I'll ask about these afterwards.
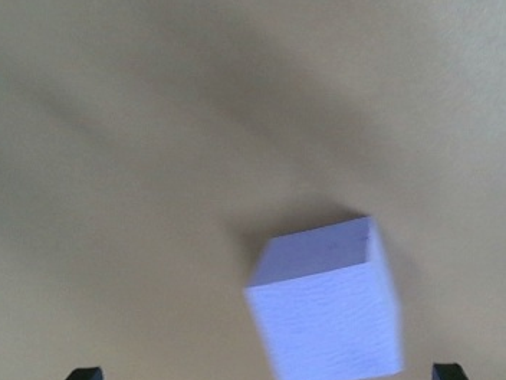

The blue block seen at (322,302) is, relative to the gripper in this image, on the right.
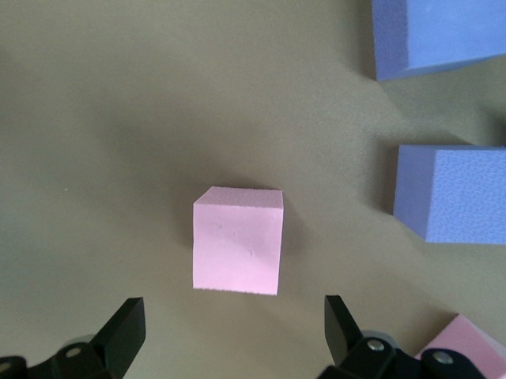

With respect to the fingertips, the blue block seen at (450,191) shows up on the right side of the frame.
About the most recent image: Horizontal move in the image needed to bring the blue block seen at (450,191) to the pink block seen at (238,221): left.
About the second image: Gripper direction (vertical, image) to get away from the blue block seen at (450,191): down.
